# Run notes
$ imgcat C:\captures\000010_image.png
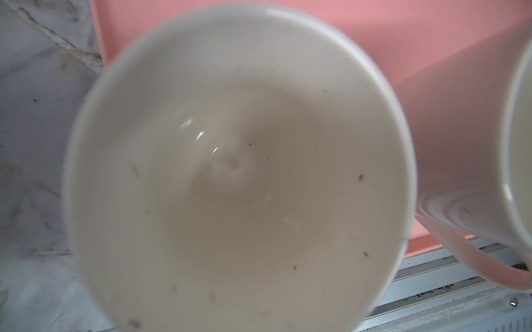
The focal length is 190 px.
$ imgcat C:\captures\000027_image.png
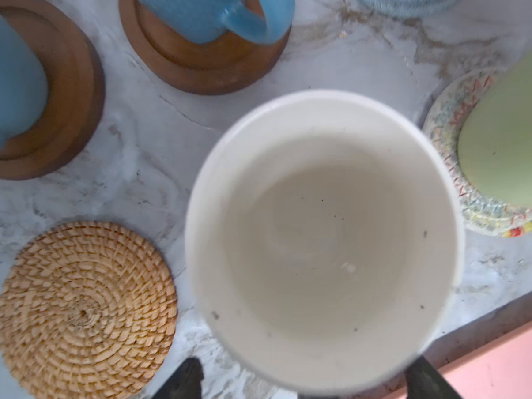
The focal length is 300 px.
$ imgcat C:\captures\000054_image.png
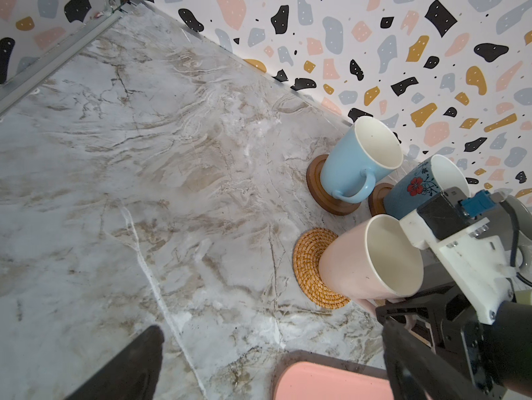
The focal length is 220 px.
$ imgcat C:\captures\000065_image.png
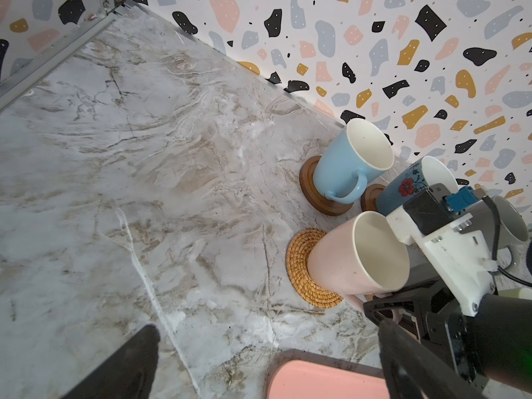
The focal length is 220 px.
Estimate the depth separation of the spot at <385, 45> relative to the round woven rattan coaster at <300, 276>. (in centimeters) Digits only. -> 11.0
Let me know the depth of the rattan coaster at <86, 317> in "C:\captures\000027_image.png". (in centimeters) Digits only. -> 18.3
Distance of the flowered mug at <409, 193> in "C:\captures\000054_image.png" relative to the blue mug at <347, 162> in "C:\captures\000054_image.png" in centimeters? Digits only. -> 13.1
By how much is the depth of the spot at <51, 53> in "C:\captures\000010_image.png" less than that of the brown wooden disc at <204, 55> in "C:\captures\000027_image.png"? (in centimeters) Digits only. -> 6.7
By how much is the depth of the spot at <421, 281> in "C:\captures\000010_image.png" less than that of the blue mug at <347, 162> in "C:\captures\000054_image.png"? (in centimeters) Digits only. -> 11.8
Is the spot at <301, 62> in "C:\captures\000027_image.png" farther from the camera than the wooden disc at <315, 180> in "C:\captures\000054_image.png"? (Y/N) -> N
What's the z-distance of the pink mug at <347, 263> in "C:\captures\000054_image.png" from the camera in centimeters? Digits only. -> 23.5
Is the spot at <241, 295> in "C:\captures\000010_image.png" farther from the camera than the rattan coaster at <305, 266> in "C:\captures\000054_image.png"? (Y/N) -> N
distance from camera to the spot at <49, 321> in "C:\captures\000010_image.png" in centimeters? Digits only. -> 12.7
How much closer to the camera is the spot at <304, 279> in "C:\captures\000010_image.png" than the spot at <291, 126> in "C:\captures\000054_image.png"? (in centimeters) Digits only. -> 34.7
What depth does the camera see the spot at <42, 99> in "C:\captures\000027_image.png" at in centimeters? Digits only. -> 18.7
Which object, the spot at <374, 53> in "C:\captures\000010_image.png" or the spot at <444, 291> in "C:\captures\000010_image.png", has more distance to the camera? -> spot at <444, 291> in "C:\captures\000010_image.png"
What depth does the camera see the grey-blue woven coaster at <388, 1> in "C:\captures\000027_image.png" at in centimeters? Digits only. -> 18.1
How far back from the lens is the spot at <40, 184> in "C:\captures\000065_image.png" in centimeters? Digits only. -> 23.8
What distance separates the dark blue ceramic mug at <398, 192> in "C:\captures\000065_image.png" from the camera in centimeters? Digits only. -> 36.4
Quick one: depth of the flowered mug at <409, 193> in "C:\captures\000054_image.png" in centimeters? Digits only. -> 35.1
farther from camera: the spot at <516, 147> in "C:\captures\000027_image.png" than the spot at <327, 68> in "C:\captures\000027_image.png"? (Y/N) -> N
